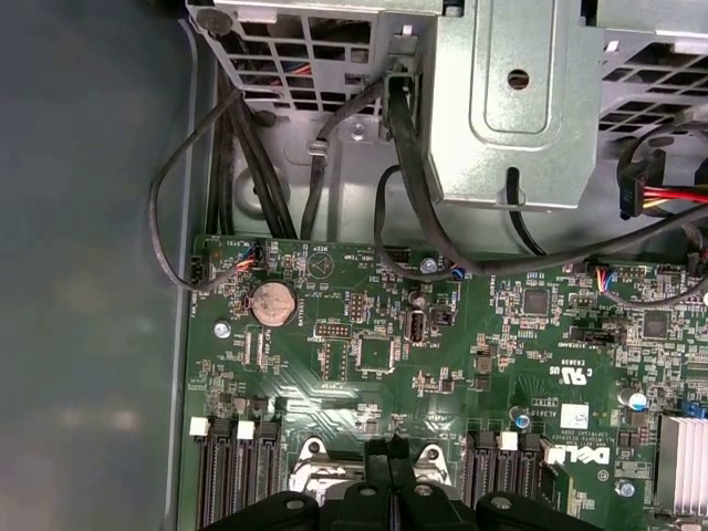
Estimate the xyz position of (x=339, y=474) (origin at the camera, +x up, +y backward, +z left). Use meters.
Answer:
(-0.089, -0.193, 0.006)

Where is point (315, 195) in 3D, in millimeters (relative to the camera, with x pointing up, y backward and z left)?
(38, -218, 18)

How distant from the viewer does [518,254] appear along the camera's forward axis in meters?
0.21

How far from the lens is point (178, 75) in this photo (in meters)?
0.18

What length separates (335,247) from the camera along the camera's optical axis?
0.20 metres

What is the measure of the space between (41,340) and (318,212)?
13.4 cm

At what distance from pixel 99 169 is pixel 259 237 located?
0.311ft

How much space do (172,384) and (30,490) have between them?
8.6cm

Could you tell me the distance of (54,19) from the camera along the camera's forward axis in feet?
0.36

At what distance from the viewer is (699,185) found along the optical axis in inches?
6.18

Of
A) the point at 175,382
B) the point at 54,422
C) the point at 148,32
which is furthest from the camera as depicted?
the point at 175,382

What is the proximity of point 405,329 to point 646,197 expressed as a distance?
0.367 feet

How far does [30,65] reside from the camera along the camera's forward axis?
0.341 feet

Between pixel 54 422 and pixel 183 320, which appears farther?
pixel 183 320

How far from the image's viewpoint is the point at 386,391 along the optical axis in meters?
0.21

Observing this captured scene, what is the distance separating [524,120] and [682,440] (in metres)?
0.17

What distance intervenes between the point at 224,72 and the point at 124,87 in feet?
0.21

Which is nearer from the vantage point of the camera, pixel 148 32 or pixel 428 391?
pixel 148 32

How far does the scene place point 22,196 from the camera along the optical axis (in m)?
0.10

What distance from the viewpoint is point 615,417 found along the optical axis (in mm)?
206

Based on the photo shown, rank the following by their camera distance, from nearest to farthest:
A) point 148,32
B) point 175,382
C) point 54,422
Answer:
point 54,422 < point 148,32 < point 175,382

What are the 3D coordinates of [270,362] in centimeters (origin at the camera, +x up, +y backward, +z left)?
(-4.2, -20.5, 3.8)
